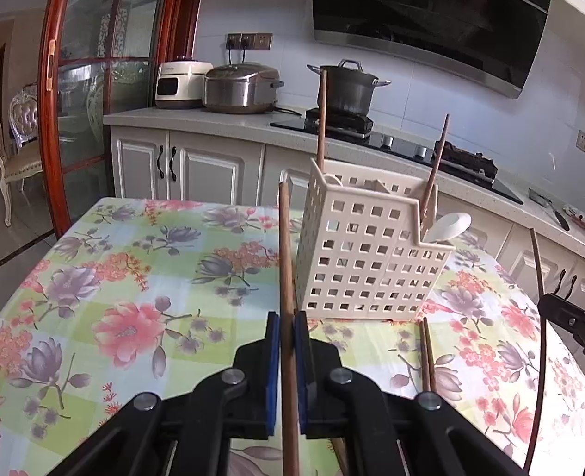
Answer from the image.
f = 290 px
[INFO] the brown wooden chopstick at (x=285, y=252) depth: 0.166 meters.
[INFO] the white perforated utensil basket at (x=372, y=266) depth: 0.261 meters.
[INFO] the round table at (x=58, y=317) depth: 0.220 meters.
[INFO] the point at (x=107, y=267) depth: 0.307 meters.
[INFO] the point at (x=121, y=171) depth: 1.063 meters.
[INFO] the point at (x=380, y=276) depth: 0.264 meters.
